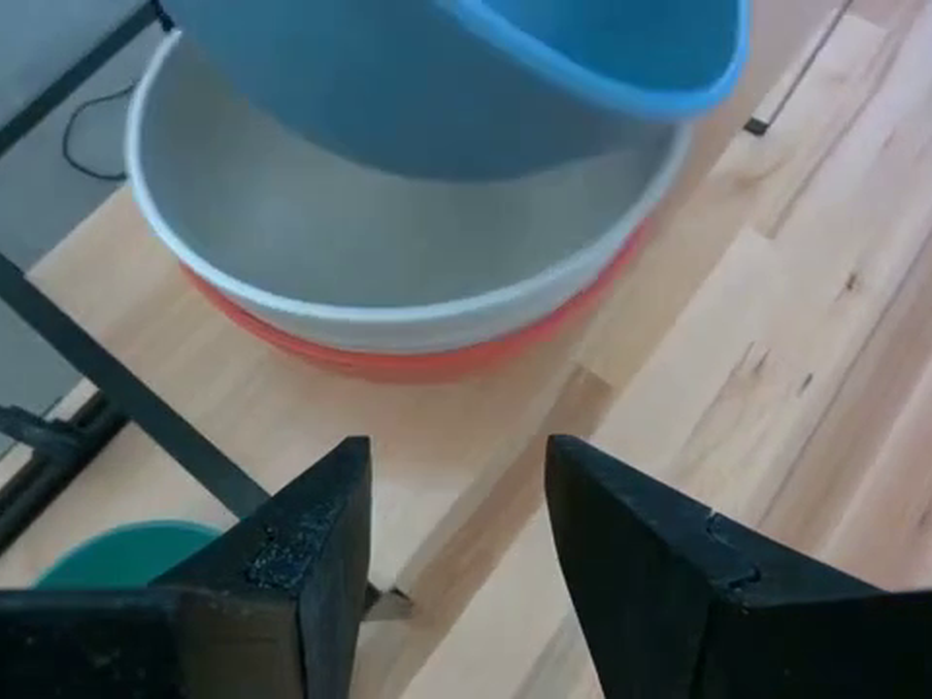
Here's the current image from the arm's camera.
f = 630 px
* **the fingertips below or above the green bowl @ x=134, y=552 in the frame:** Above.
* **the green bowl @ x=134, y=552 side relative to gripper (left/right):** Left.
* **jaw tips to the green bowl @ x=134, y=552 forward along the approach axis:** 6.3 in.
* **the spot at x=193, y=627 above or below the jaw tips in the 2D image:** Below.
